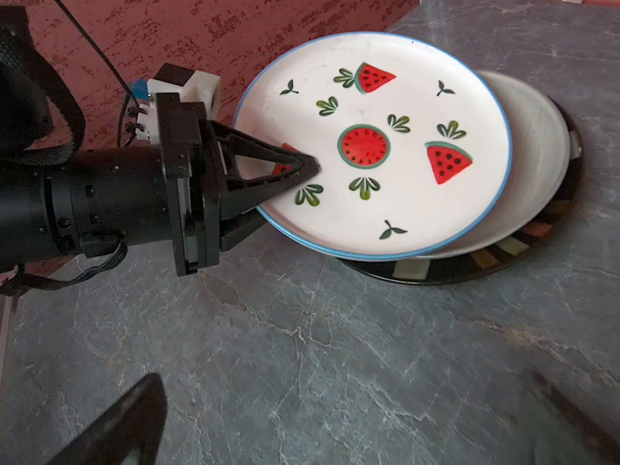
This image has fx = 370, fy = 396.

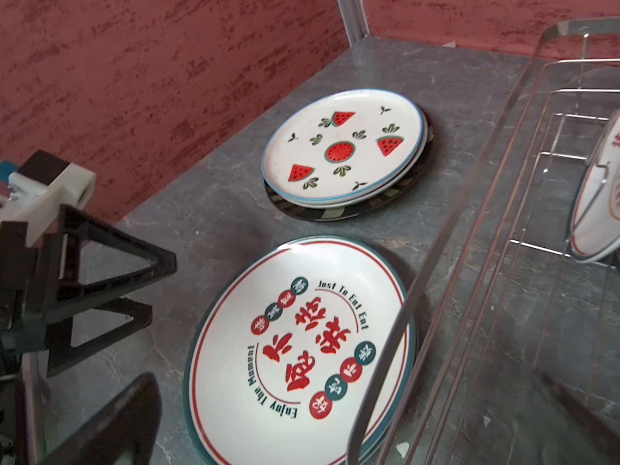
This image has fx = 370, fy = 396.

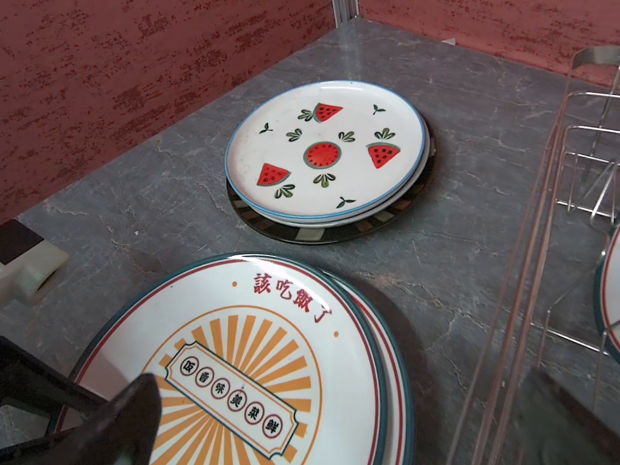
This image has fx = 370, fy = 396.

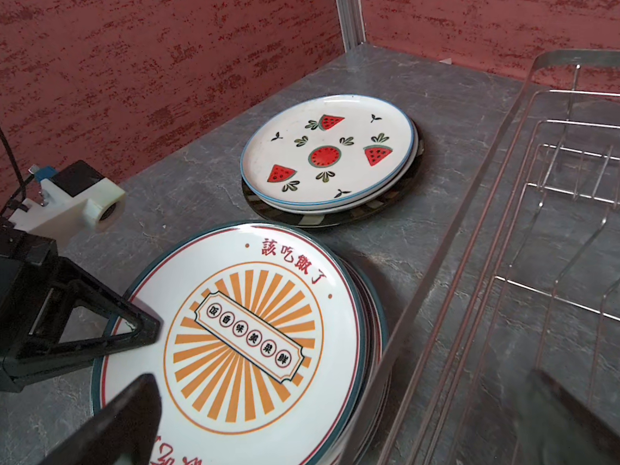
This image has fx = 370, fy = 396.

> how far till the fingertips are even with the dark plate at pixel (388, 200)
Approximately 10.3 in.
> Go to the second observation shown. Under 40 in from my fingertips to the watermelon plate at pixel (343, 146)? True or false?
True.
